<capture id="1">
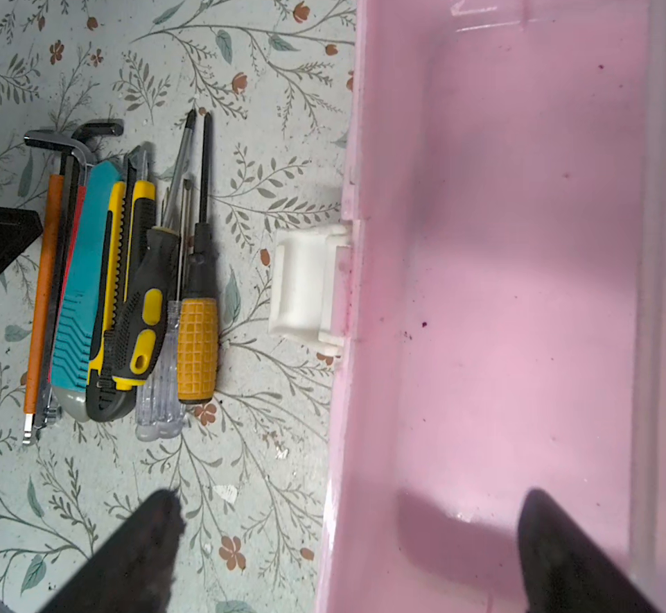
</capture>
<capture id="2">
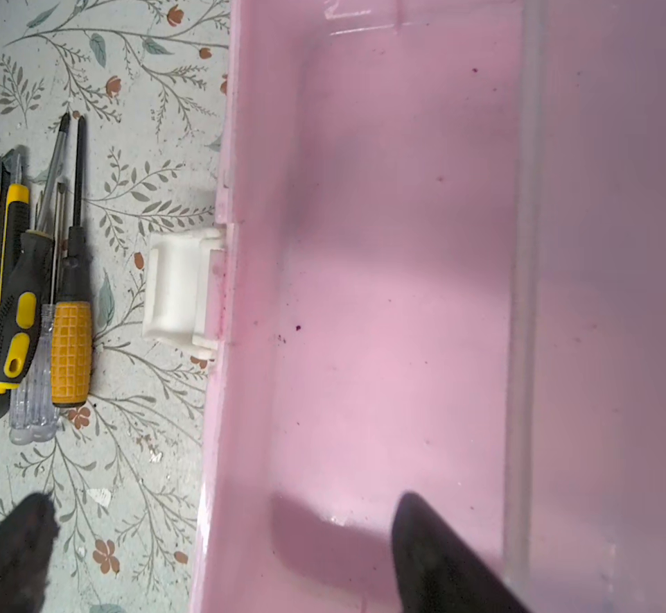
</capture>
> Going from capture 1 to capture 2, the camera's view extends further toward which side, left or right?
Right.
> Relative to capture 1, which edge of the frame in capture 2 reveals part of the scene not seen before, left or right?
Right.
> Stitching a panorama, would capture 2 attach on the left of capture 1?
No.
